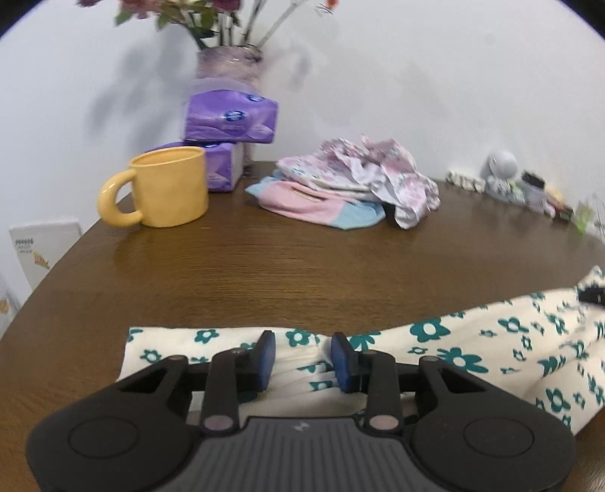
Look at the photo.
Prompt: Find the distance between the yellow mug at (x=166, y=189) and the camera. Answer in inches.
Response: ~10.7 in.

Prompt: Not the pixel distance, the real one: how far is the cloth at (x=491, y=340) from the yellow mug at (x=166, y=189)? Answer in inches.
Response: ~13.1 in.

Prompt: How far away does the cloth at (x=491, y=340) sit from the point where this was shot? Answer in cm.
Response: ~16.3 cm.

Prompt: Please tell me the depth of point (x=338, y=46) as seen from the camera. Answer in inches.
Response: ~17.6 in.

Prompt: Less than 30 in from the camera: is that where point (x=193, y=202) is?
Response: Yes.

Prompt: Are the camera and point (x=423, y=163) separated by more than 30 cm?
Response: Yes.

